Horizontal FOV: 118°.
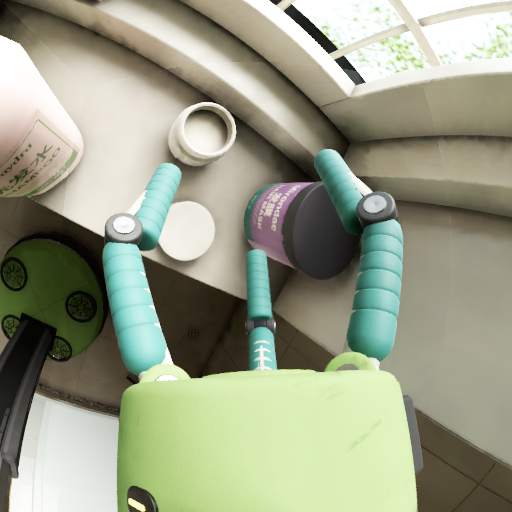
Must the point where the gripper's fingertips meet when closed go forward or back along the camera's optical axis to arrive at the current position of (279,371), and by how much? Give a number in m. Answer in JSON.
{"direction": "back", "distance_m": 0.072}

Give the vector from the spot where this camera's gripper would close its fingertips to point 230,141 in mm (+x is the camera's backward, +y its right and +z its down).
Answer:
(-63, -19, -71)

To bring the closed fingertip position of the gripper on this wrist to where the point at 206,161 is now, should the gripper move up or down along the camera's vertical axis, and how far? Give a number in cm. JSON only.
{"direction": "up", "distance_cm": 5.6}

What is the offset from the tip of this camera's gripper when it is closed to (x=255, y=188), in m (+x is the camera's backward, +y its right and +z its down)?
(-0.135, 0.002, -0.049)

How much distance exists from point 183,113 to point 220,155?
0.163 ft

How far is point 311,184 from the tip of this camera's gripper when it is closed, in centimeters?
9.1

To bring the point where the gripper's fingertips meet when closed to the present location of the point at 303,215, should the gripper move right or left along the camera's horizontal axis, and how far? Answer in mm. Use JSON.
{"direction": "right", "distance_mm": 39}

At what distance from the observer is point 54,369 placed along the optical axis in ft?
3.12

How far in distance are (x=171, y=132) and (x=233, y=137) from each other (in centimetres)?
5.5

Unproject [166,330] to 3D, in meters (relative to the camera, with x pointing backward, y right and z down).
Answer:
(-1.245, -0.486, 0.405)

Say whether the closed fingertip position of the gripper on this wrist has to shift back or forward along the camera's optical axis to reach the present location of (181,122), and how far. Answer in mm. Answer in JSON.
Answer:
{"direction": "forward", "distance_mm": 40}

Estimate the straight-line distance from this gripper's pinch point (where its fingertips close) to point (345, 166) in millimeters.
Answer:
53

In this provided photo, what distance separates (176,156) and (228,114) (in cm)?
6.1

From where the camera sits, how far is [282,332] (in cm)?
106.5

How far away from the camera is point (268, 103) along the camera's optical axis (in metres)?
0.20

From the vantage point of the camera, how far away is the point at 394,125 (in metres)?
0.19

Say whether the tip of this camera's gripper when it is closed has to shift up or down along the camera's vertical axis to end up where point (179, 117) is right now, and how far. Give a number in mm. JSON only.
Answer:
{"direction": "up", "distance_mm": 90}

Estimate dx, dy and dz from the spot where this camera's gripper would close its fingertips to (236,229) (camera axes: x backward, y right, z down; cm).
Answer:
(-13.6, -1.8, -0.4)

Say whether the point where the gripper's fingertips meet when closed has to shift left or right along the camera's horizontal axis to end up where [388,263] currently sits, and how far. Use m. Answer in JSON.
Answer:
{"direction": "right", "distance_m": 0.040}

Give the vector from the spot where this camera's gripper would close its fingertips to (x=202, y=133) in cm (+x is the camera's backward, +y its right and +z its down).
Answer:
(-6.4, -4.3, -8.1)
